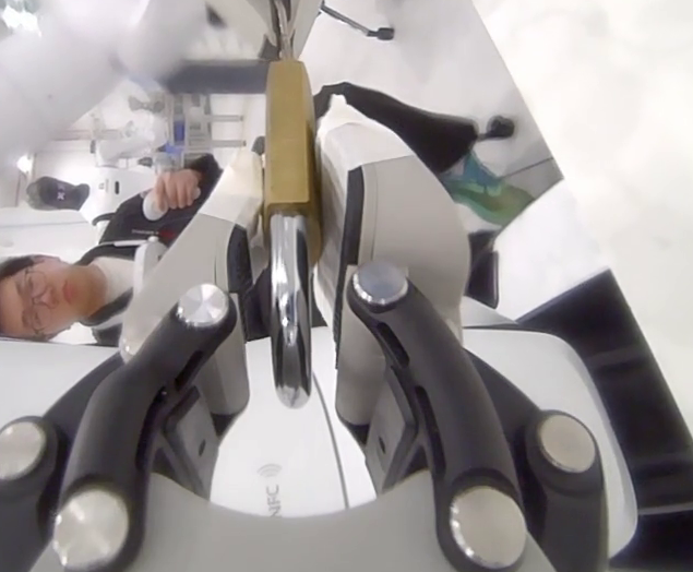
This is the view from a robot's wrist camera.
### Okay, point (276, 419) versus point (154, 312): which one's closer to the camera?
Point (154, 312).

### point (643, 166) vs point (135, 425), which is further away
Point (643, 166).

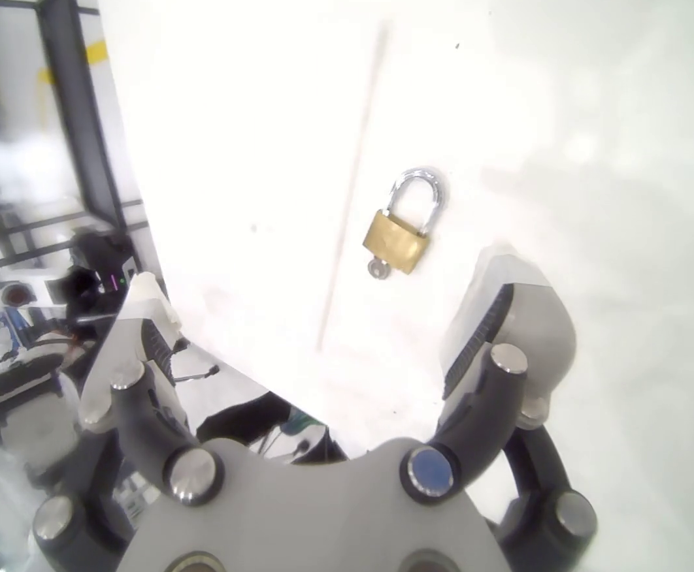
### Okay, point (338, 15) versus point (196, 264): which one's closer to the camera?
Point (338, 15).

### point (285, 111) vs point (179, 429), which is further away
Point (285, 111).

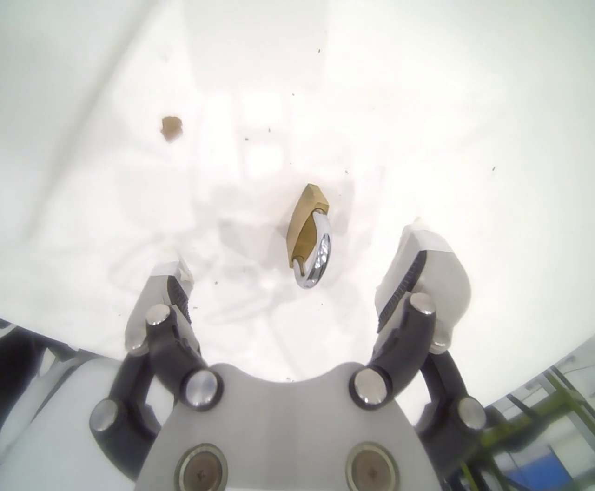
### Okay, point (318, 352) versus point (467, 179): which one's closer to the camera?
Point (467, 179).

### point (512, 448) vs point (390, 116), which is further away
Point (512, 448).

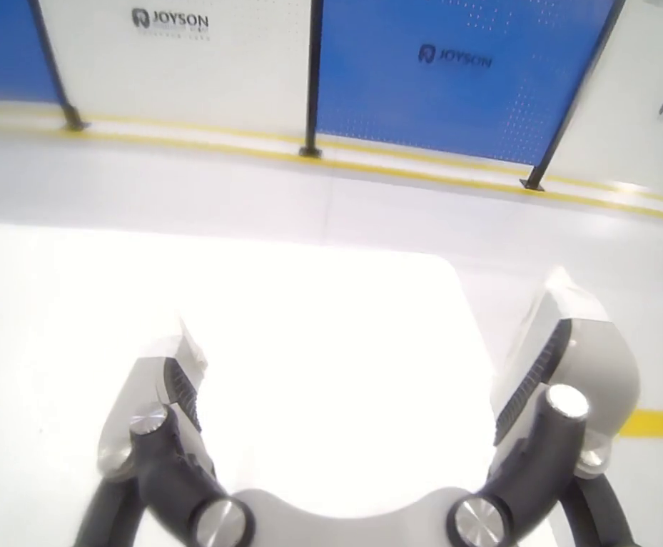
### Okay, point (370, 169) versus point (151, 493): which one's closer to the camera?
Point (151, 493).

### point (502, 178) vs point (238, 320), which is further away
Point (502, 178).

